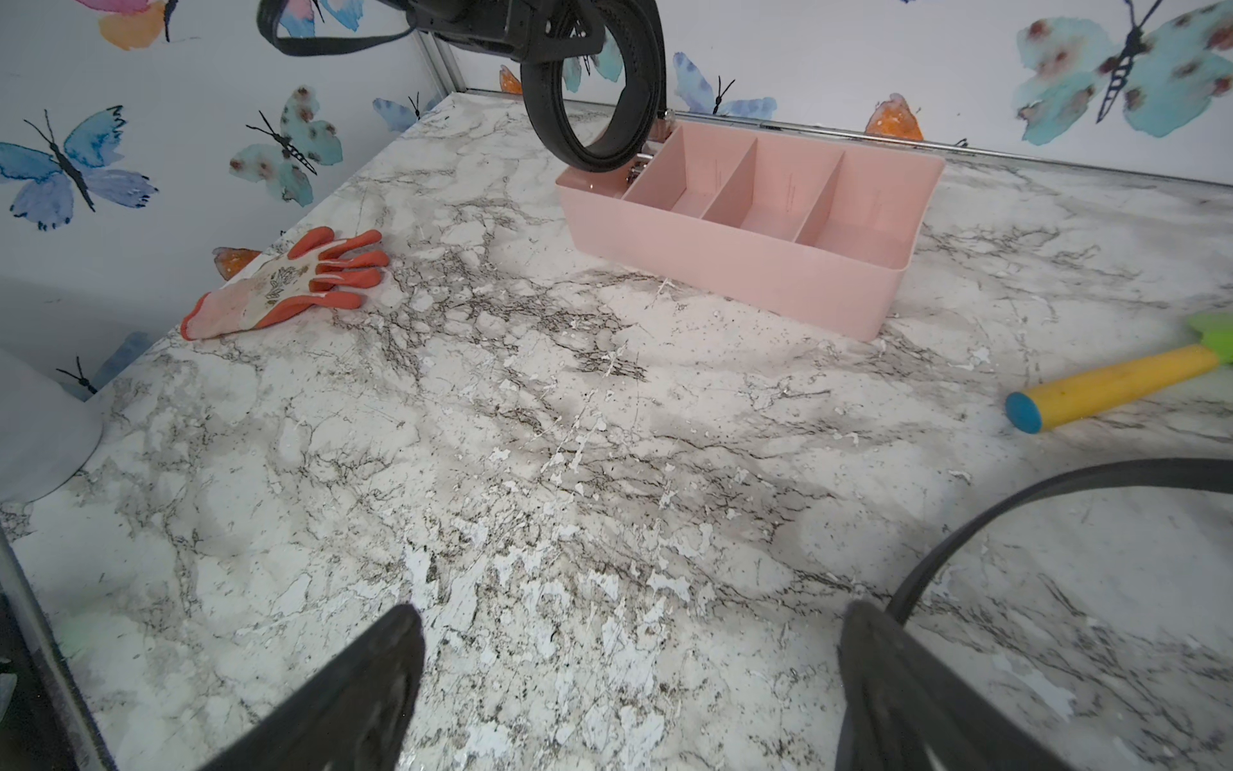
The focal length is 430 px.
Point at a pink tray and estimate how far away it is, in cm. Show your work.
Pixel: (733, 273)
Endpoints: (712, 292), (764, 132)
Apparent size = √((764 − 712)² + (292 − 132)²) = 168 px
Actual size ≈ 13.7 cm
Distance = focal length × actual size / apparent size = 430 × 13.7 / 168 = 35.1 cm
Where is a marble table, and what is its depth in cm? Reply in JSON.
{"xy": [534, 468], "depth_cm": 32.3}
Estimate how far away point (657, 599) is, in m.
0.263
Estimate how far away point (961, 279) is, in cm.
33.9
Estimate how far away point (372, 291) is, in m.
0.470
